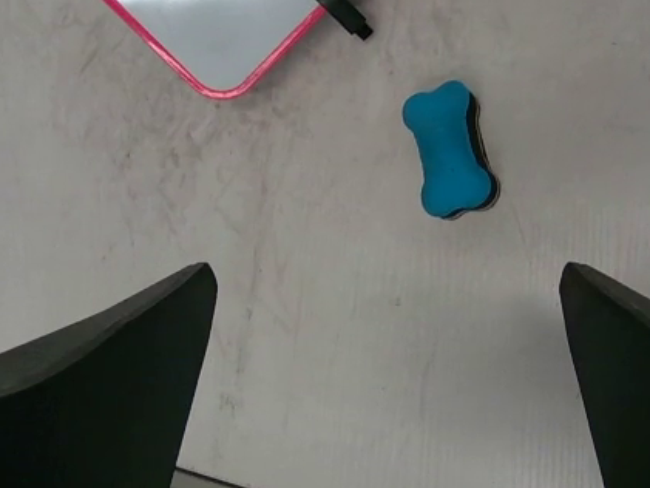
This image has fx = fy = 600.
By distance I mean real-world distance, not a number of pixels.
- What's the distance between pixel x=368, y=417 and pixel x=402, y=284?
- 78 millimeters.
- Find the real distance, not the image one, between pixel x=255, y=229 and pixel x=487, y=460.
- 198 millimeters.
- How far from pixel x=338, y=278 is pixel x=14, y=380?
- 285 millimeters.
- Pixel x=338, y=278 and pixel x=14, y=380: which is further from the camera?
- Pixel x=338, y=278.
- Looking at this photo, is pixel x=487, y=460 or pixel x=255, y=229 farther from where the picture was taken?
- Pixel x=255, y=229.
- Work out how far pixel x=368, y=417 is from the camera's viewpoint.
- 347 millimeters.
